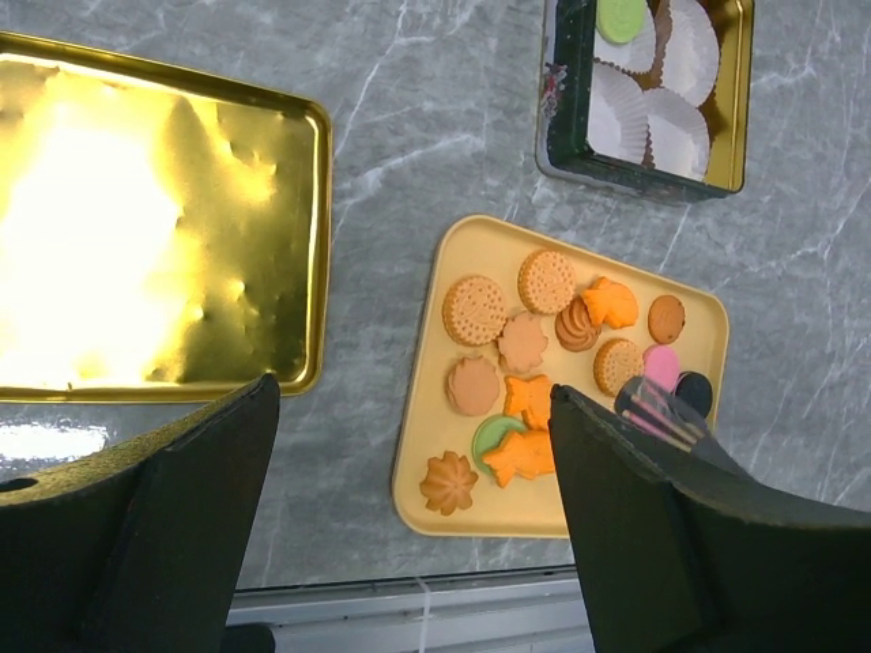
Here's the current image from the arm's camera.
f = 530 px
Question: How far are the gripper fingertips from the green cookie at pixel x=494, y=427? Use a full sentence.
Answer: From the end effector fingertips to the green cookie at pixel x=494, y=427 it is 24.2 centimetres.

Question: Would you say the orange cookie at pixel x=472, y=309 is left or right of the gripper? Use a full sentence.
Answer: For alignment with the orange cookie at pixel x=472, y=309, the direction of travel is right.

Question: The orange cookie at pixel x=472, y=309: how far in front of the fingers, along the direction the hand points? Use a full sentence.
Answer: Looking down the gripper's axis, the fingertips are behind the orange cookie at pixel x=472, y=309 by 16.2 centimetres.

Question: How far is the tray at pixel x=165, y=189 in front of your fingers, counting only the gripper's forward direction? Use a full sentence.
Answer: The axial distance from the jaws to the tray at pixel x=165, y=189 is 15.9 centimetres.

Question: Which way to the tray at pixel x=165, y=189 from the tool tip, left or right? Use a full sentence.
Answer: The side of the gripper that the tray at pixel x=165, y=189 is on is the left.

